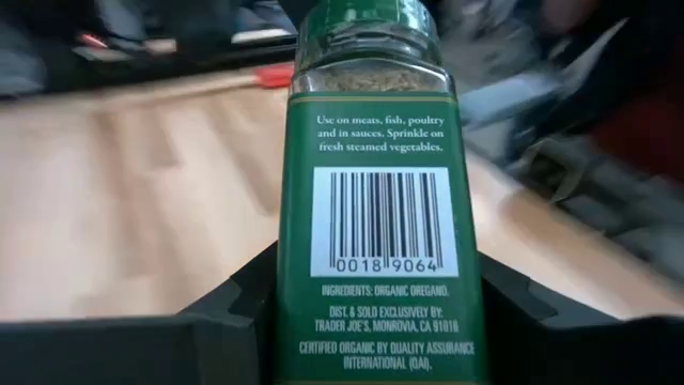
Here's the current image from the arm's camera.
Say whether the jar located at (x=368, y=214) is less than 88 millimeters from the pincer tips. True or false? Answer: True
